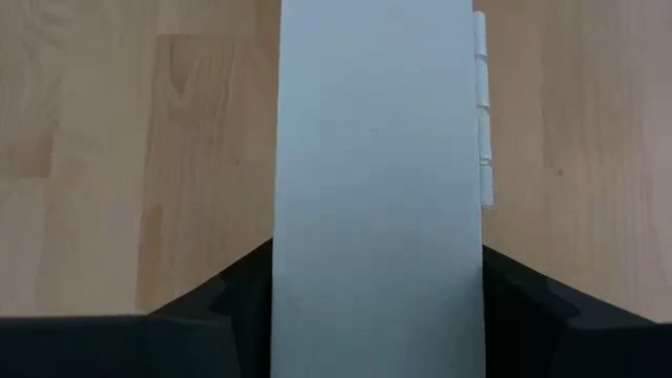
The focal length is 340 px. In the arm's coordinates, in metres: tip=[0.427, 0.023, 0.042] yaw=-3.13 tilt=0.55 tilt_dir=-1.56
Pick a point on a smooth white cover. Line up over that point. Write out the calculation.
Smooth white cover: at (374, 137)
Where the gripper would land: (372, 248)
Error right in the image ≈ -0.003 m
Error up in the image ≈ 0.026 m
Image right, in the arm's axes = (cos(yaw), sin(yaw)) = (cos(-3.13), sin(-3.13)) = (-1.000, -0.012)
Image up, in the arm's axes = (-sin(yaw), cos(yaw)) = (0.012, -1.000)
Move = error right * image right + error up * image up = -0.003 * (-1.000, -0.012) + 0.026 * (0.012, -1.000) = (0.003, -0.026) m
New position = tip + move = (0.427, 0.023) + (0.003, -0.026) = (0.430, -0.003) m
Length of the move = sqrt(0.003^2 + (-0.026)^2) = 0.026 m
Lined up to begin with (within 0.02 m)? 0.026 >= 0.02, so no
